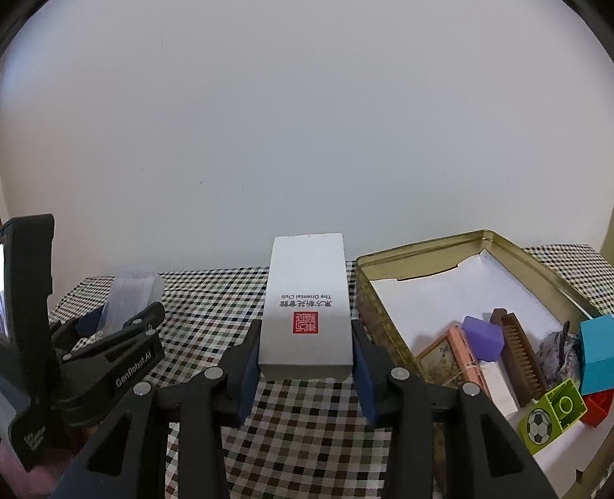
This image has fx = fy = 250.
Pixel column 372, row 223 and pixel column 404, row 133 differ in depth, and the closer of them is pixel column 404, row 133.
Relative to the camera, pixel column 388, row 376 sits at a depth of 7.2 centimetres.
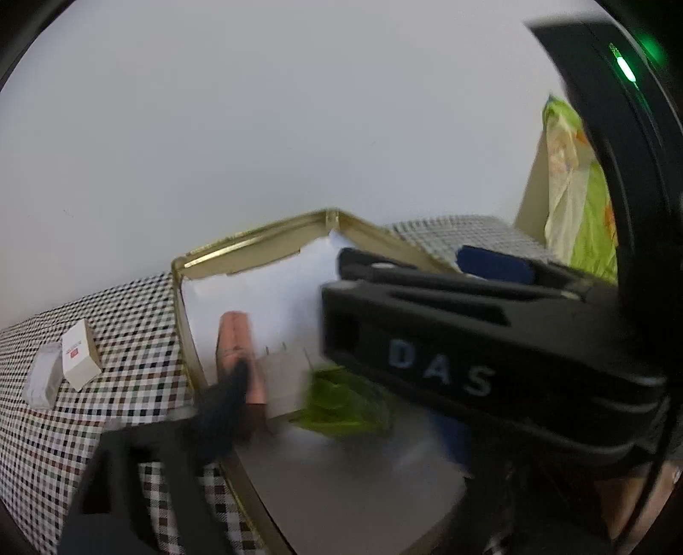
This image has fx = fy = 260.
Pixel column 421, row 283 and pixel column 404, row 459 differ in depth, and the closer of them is pixel column 421, row 283.
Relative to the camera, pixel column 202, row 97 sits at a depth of 21.6 centimetres.
